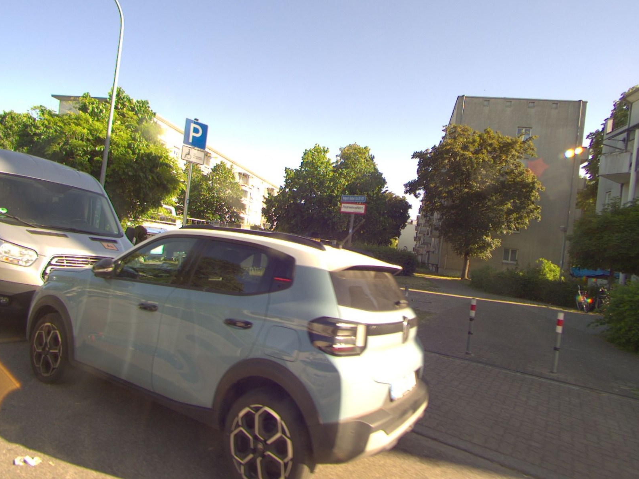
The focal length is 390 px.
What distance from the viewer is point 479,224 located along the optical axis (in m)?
30.7

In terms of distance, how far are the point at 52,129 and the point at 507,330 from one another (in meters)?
14.8

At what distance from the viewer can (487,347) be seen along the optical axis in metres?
7.47

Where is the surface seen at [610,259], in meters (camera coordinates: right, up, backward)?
(13.39, -0.89, -17.90)

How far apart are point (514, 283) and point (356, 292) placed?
2015 cm

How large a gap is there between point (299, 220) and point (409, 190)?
9.95m

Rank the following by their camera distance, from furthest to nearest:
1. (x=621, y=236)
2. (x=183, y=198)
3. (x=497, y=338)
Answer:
(x=183, y=198) > (x=621, y=236) > (x=497, y=338)

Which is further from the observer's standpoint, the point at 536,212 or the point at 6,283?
the point at 536,212

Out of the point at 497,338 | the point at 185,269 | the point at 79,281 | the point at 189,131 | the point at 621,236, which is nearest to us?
the point at 185,269

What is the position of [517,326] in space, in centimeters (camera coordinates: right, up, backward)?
(530, -224, -1043)

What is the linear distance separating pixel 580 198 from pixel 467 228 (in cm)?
1933

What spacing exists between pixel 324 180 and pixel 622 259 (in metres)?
22.5

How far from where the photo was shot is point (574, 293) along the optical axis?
59.0ft

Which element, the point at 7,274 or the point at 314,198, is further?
the point at 314,198

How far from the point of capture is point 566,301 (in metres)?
18.1

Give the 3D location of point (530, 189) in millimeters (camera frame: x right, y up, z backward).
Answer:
(15843, 3602, -29525)

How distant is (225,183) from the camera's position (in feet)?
142

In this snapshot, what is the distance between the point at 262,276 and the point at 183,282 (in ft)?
1.96

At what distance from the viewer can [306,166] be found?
35238 millimetres

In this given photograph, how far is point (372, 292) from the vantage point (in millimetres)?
2719

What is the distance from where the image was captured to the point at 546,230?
3598 cm

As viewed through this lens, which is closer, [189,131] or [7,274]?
[7,274]

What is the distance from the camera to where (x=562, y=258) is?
35624mm
